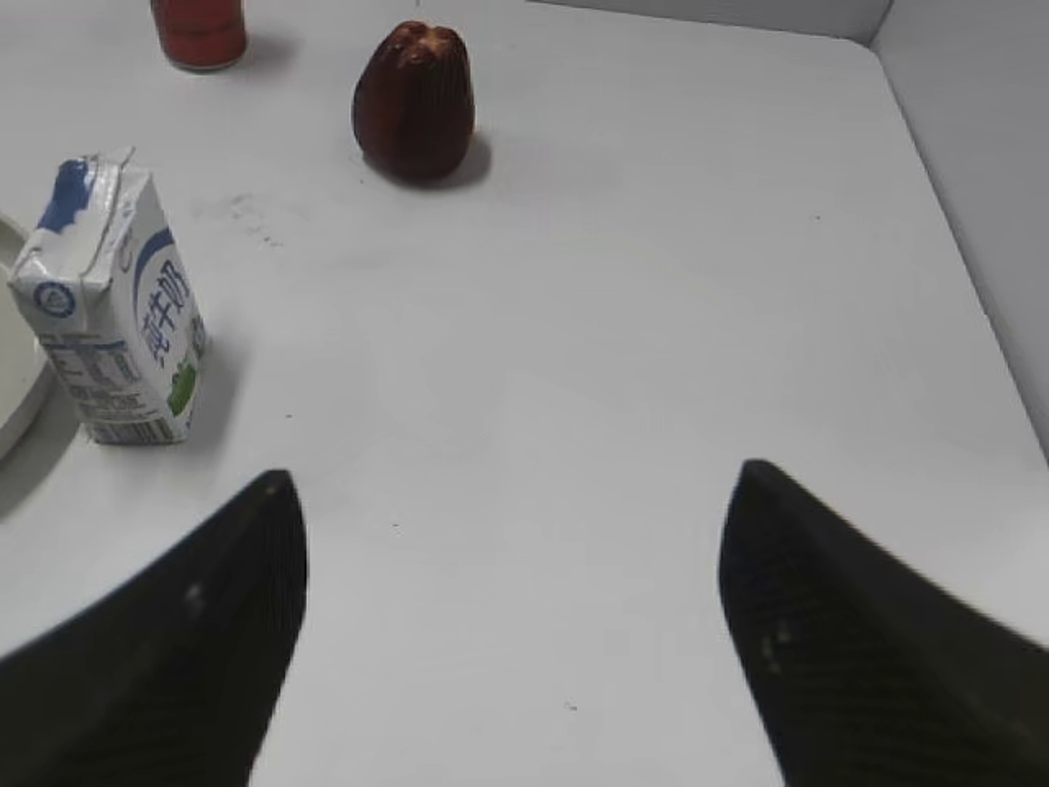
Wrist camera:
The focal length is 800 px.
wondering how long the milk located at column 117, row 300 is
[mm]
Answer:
approximately 122 mm
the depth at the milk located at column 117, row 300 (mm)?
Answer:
approximately 301 mm
